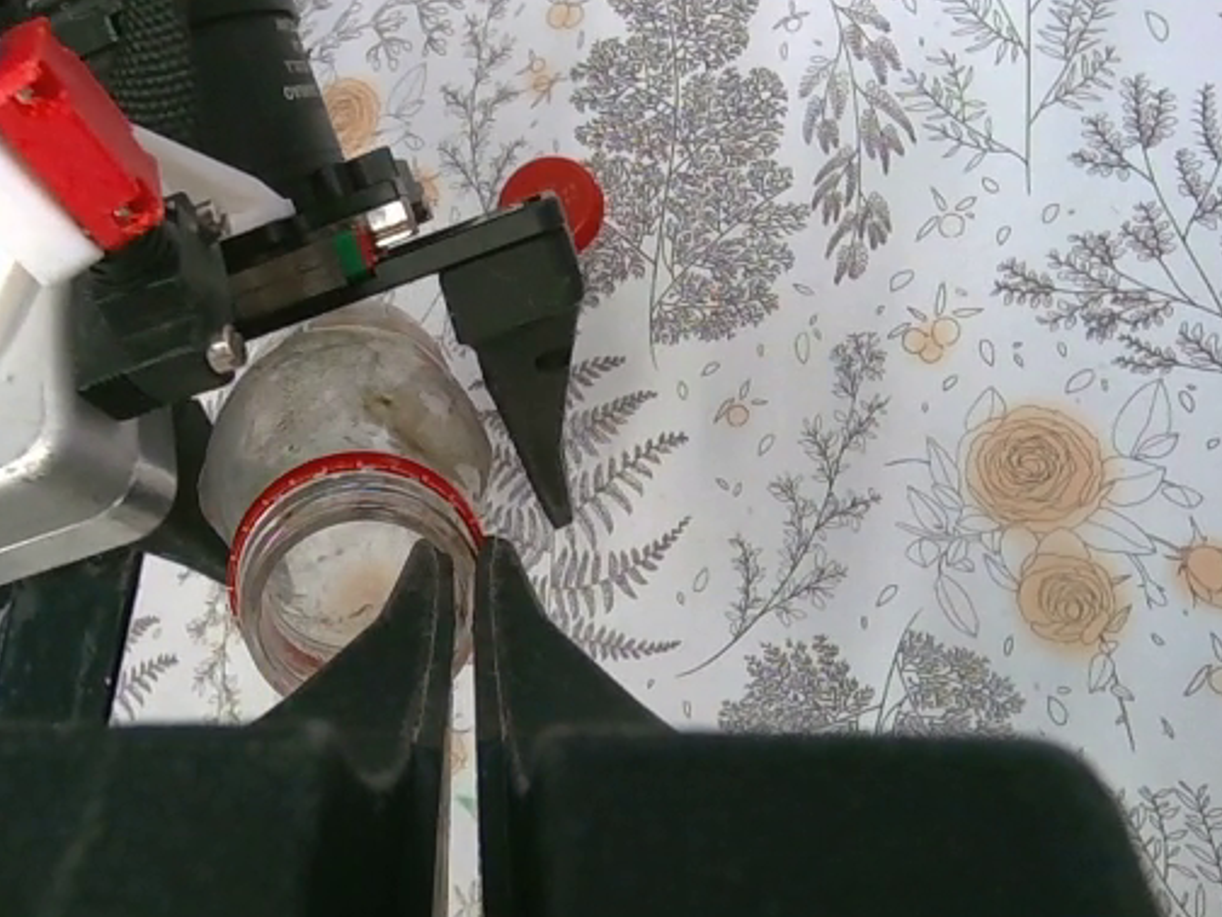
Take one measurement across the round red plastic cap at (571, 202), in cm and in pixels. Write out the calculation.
Real span ≈ 3.8 cm
Edge pixels: (519, 170), (602, 221)
Apparent span = √((602 − 519)² + (221 − 170)²) = 97 px
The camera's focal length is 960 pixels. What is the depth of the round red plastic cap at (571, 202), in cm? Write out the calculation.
Distance = focal length × real span ÷ apparent span = 960 × 3.8 ÷ 97 = 37.6 cm
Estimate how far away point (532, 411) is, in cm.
21.2
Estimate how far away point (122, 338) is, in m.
0.104
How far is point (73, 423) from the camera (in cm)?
10.4
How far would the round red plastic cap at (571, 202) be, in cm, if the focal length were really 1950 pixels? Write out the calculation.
Distance = focal length × real span ÷ apparent span = 1950 × 3.8 ÷ 97 = 76.4 cm
